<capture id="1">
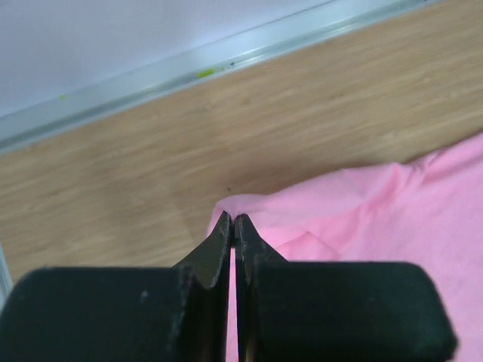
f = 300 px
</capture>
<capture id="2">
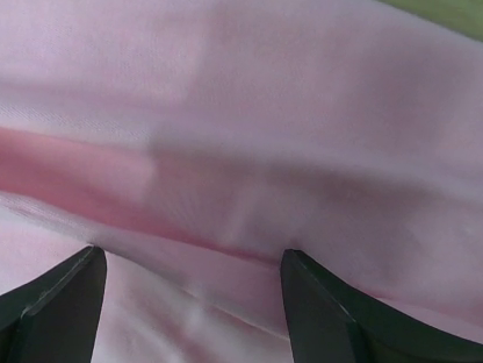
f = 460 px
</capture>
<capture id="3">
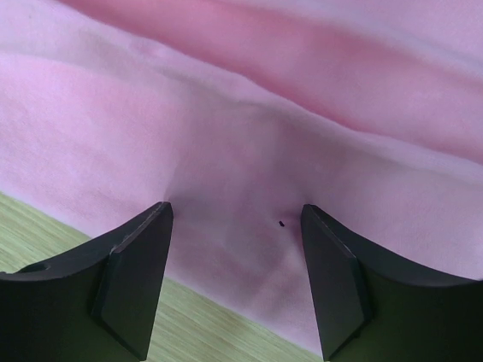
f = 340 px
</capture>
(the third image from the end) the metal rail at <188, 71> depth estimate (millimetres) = 289
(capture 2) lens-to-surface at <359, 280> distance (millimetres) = 153
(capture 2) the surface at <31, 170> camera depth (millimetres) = 162
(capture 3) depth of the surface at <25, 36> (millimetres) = 142
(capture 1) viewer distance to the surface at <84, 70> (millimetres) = 268
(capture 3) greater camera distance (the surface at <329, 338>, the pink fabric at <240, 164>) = pink fabric at <240, 164>
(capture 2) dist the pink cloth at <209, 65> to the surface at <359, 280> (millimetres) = 86
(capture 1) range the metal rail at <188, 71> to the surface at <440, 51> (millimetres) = 236
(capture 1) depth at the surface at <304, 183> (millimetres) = 269
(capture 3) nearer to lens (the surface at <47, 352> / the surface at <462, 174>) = surface at <47, 352>
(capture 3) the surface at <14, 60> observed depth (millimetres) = 146
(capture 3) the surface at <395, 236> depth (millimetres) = 150
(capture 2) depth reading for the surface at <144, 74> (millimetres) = 153
